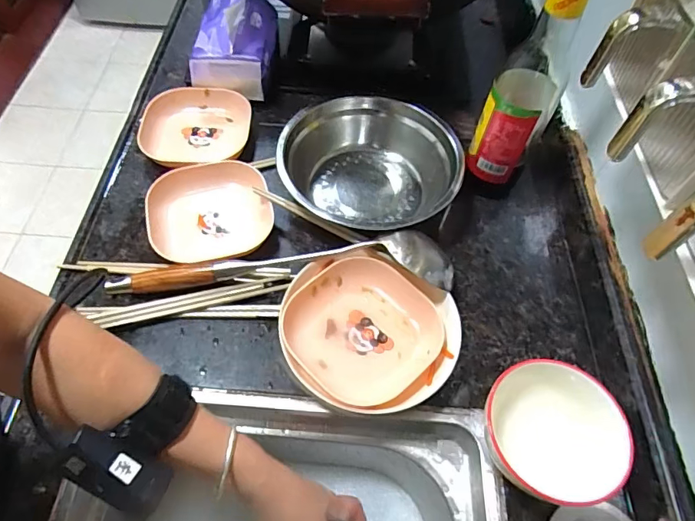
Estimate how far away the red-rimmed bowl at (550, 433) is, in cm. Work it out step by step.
Endpoints: (486, 430), (631, 431)
Real size ≈ 12.7 cm
Apparent size = √((631 - 486)² + (431 - 430)²) = 145 px
Focal length ≈ 470 px
Distance = focal length × real size / apparent size = 470 × 12.7 / 145 = 41.2 cm
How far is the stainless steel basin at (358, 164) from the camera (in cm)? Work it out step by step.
Endpoints: (275, 164), (465, 164)
Real size ≈ 22.7 cm
Apparent size = 465 - 275 = 190 px
Distance = focal length × real size / apparent size = 470 × 22.7 / 190 = 56.2 cm
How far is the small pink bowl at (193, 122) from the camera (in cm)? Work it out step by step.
Endpoints: (138, 126), (251, 125)
Real size ≈ 14.8 cm
Apparent size = √((251 - 138)² + (126 - 125)²) = 113 px
Distance = focal length × real size / apparent size = 470 × 14.8 / 113 = 61.6 cm
